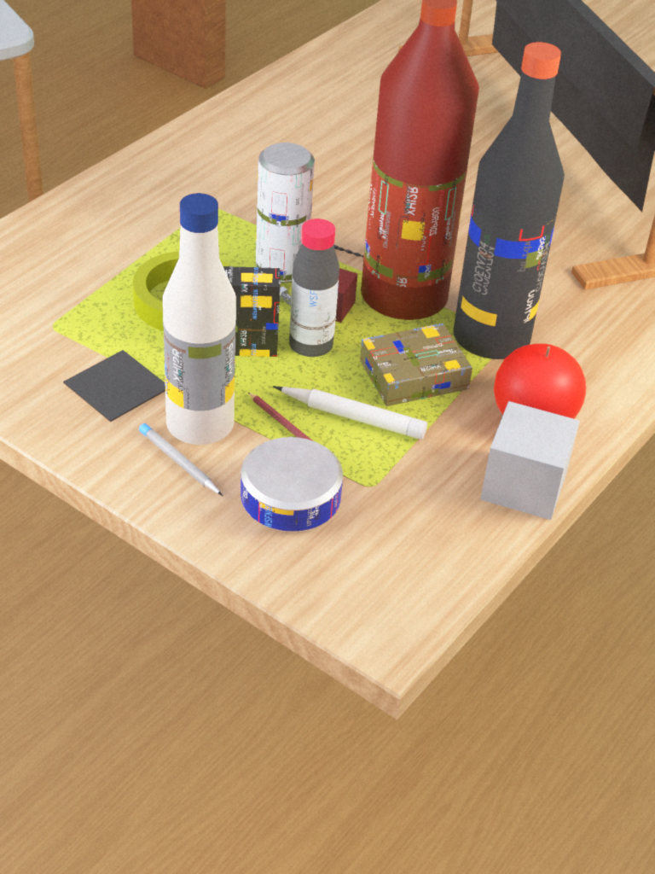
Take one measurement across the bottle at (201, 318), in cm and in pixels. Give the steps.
Actual size ≈ 5.8 cm
Endpoints: (164, 318), (234, 318)
Size in pixels = 234 − 164 = 70 px
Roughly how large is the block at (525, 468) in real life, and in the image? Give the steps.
Actual size ≈ 8.6 cm
Endpoints: (515, 509), (541, 411)
Size in pixels = √((541 − 515)² + (509 − 411)²) = 101 px
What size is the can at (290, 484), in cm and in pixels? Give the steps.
Actual size ≈ 8.3 cm
Endpoints: (240, 484), (341, 484)
Size in pixels = 341 − 240 = 101 px
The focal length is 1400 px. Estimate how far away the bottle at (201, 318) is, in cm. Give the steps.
Depth = focal length × actual size ÷ size in pixels = 1400 × 5.8 ÷ 70 = 116.0 cm
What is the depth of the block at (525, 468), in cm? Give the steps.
Depth = focal length × actual size ÷ size in pixels = 1400 × 8.6 ÷ 101 = 119.2 cm
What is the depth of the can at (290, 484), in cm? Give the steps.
Depth = focal length × actual size ÷ size in pixels = 1400 × 8.3 ÷ 101 = 115.0 cm
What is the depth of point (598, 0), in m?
1.898
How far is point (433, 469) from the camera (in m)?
1.224
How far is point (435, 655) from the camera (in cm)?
107.6
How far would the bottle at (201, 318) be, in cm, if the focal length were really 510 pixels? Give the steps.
Depth = focal length × actual size ÷ size in pixels = 510 × 5.8 ÷ 70 = 42.3 cm
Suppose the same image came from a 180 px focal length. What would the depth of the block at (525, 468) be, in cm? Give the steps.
Depth = focal length × actual size ÷ size in pixels = 180 × 8.6 ÷ 101 = 15.3 cm
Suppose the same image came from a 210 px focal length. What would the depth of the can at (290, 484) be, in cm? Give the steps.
Depth = focal length × actual size ÷ size in pixels = 210 × 8.3 ÷ 101 = 17.3 cm
